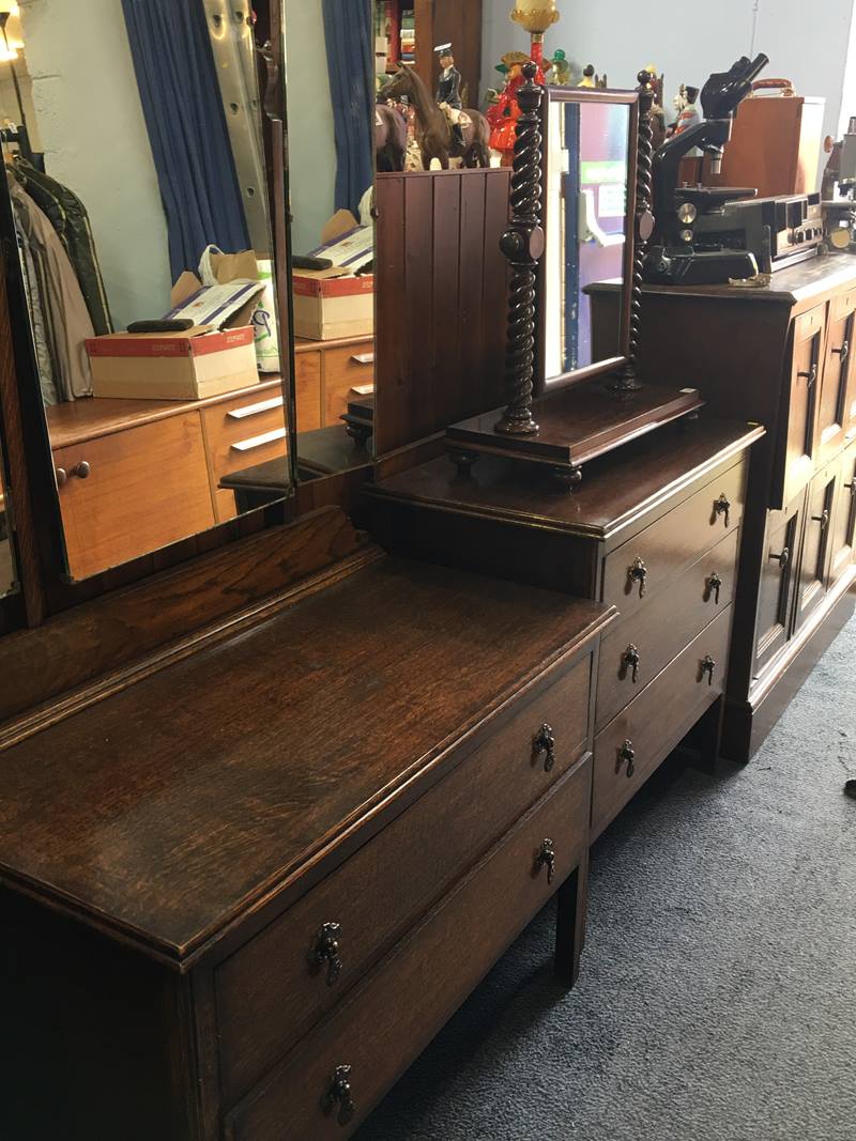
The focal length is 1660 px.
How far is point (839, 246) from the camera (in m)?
3.898
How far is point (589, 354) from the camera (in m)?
3.068
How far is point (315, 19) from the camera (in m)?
2.479
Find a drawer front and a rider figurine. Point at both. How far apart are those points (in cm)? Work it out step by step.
Drawer front: pixel (391, 881), depth ≈ 221.6 cm
Rider figurine: pixel (449, 92), depth ≈ 297.5 cm
Gap across the image ≈ 127.2 cm
Depth gap = 297.5 - 221.6 = 75.9 cm
Distance = sqrt(gap across the image^2 + depth gap^2) = sqrt(127.2^2 + 75.9^2) = 148.1 cm
